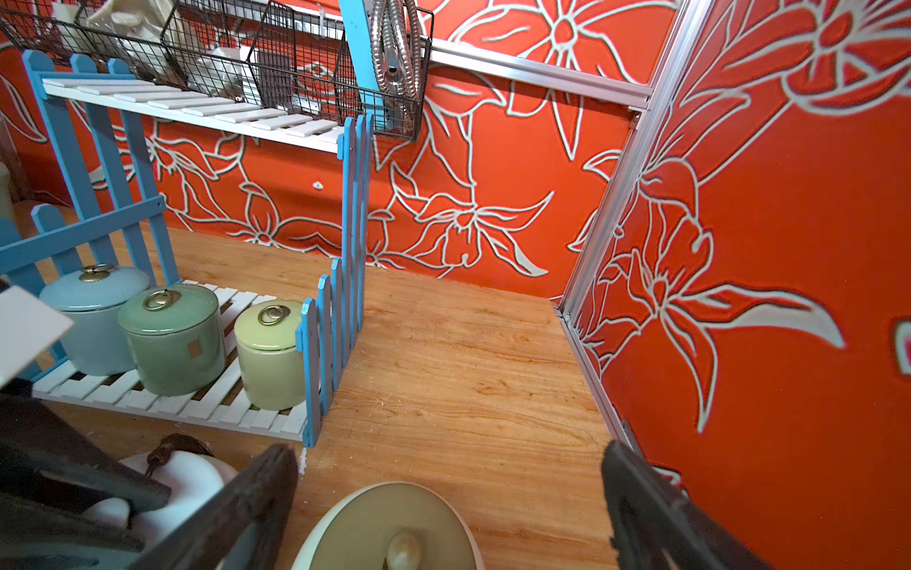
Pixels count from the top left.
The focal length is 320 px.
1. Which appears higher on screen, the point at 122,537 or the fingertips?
The fingertips
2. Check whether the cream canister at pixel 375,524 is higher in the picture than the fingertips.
Nope
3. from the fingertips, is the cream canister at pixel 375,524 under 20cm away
Yep
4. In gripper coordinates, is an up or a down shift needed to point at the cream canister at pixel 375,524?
Down
